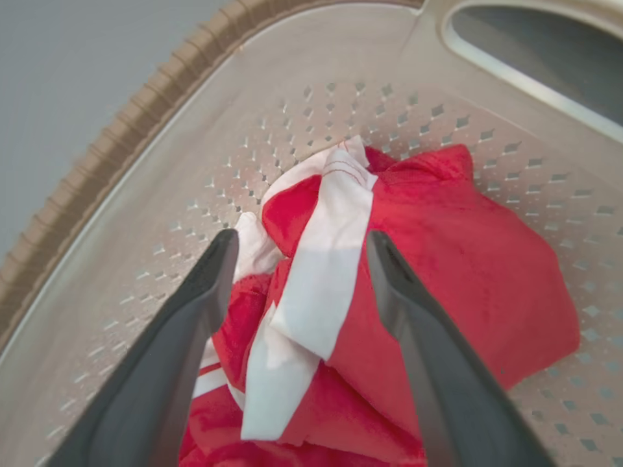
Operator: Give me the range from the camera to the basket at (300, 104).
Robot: The distance from the camera to the basket at (300, 104) is 154 millimetres.
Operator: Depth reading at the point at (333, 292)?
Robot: Seen from the camera, the point at (333, 292) lies at a depth of 144 millimetres.
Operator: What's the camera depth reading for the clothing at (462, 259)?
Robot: The clothing at (462, 259) is at a depth of 150 millimetres.
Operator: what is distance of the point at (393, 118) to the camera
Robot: The camera is separated from the point at (393, 118) by 170 millimetres.
